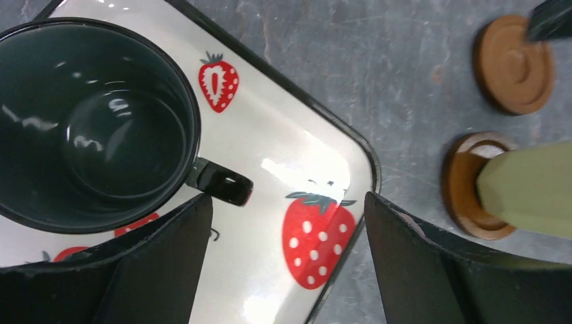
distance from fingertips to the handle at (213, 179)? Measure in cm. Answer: 3.8 centimeters
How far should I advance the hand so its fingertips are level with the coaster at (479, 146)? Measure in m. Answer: 0.115 meters
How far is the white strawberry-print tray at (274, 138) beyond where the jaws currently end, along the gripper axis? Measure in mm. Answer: 83 millimeters
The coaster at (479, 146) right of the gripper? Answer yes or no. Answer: yes
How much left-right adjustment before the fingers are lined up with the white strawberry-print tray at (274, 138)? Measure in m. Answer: left: 0.010 meters
